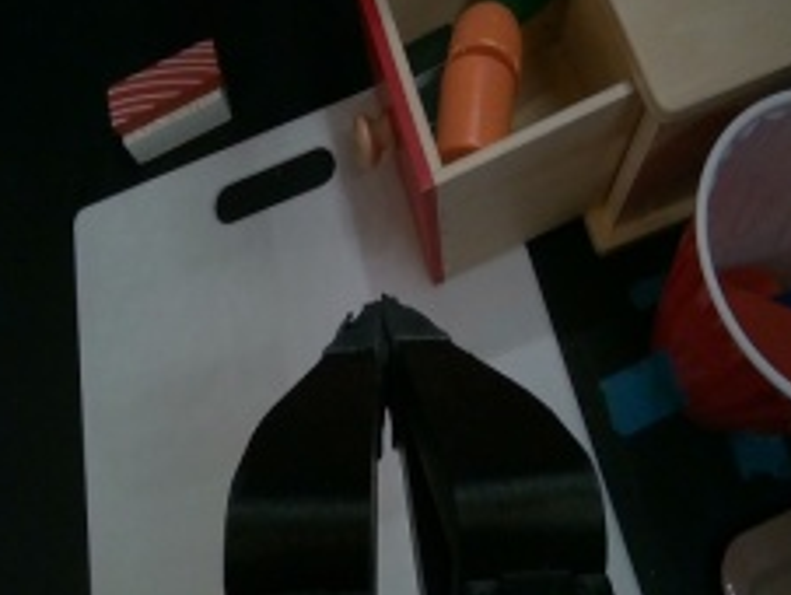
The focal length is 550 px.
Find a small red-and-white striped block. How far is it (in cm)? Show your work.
Location: (162, 92)
Edges: (115, 131), (221, 78)
Size in the image = √((221 − 115)² + (131 − 78)²) = 119 px
Physical size ≈ 7.5 cm
Distance from the camera = focal length × physical size ÷ size in the image = 550 × 7.5 ÷ 119 = 34.7 cm
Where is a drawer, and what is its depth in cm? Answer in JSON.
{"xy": [523, 187], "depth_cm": 27.1}
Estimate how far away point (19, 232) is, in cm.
37.8
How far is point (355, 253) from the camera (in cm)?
33.5
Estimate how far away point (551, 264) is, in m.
0.317
